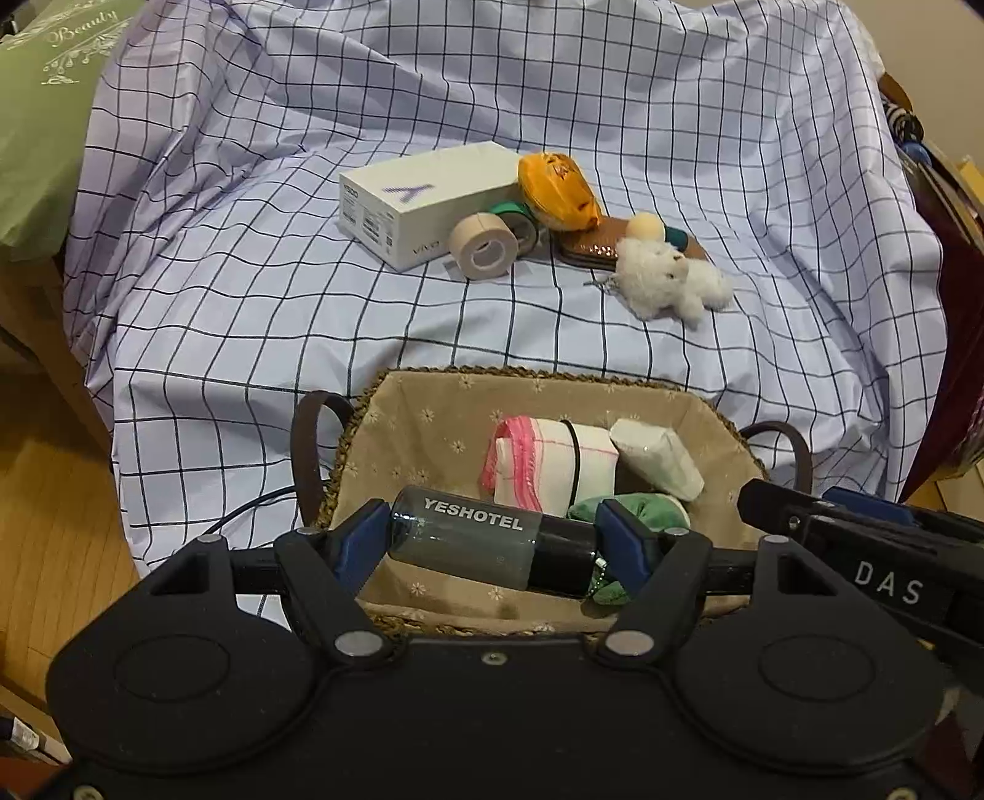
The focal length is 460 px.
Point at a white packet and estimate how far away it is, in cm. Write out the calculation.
Position in the image: (657, 455)
Endpoints: (641, 478), (676, 434)
Span in the image = sqrt((676 - 641)**2 + (478 - 434)**2) = 56 px
Actual span ~ 3.5 cm
Distance = focal length * actual span / span in the image = 460 * 3.5 / 56 = 28.8 cm
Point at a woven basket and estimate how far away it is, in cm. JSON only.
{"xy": [406, 431], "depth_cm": 28.9}
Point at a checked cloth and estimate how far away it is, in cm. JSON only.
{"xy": [245, 307], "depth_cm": 30.2}
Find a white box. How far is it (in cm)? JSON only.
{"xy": [424, 200], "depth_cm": 31.6}
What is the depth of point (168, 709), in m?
0.04
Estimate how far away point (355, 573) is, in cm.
10.5
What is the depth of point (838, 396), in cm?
32.7
